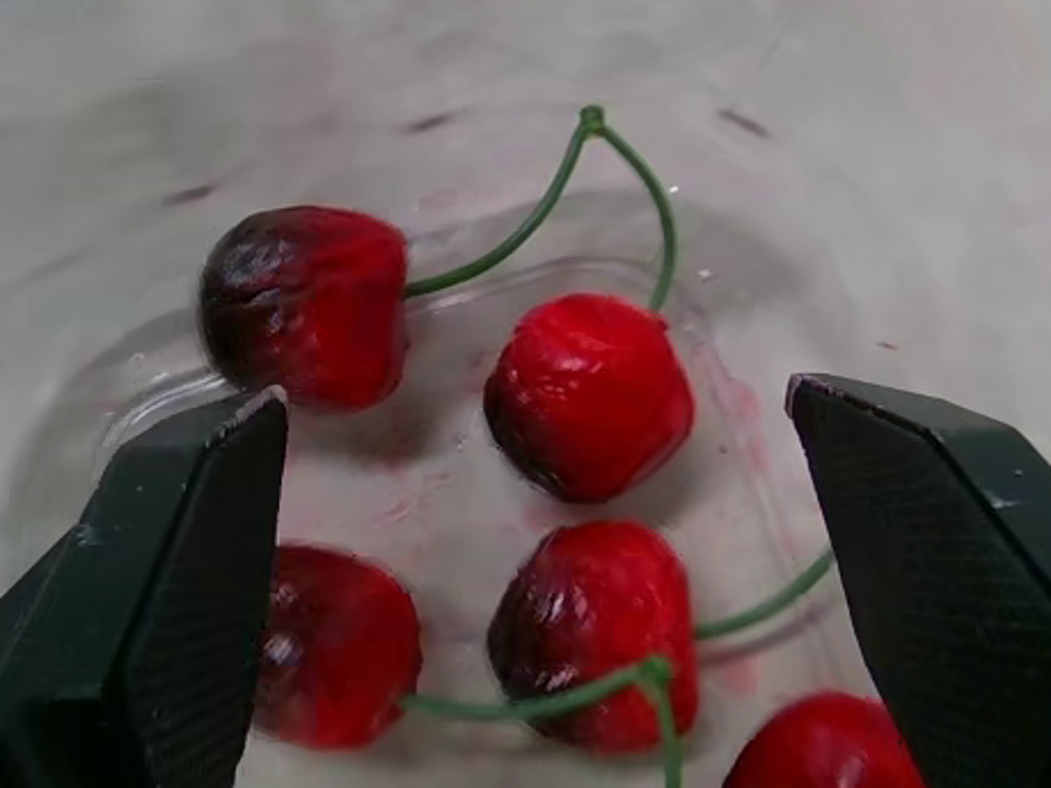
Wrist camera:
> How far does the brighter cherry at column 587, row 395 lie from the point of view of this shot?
By my estimate, the brighter cherry at column 587, row 395 is 5in from the camera.
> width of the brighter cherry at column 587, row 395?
The estimated width of the brighter cherry at column 587, row 395 is 1in.
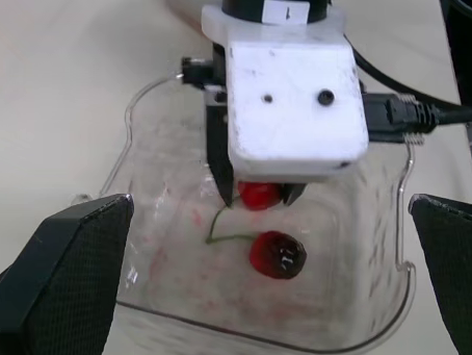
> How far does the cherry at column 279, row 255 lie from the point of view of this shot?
By my estimate, the cherry at column 279, row 255 is 9in from the camera.
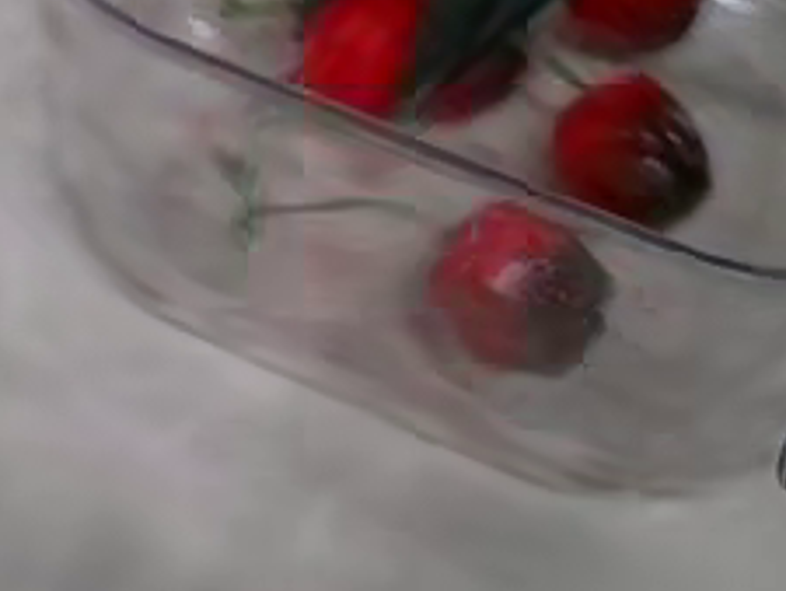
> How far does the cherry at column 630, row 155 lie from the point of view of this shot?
By my estimate, the cherry at column 630, row 155 is 10in from the camera.
